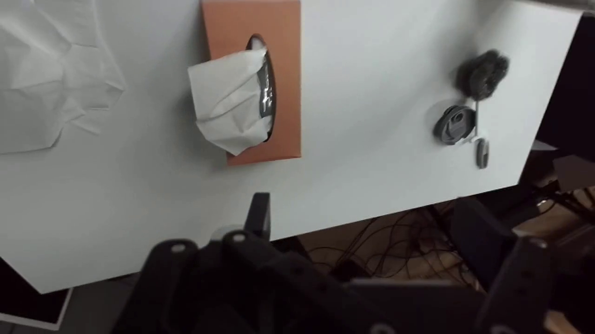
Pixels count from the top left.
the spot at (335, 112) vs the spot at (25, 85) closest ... spot at (25, 85)
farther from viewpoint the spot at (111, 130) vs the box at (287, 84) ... spot at (111, 130)
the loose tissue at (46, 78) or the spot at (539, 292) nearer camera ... spot at (539, 292)
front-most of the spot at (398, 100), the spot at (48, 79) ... spot at (48, 79)
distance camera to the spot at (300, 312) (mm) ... 83
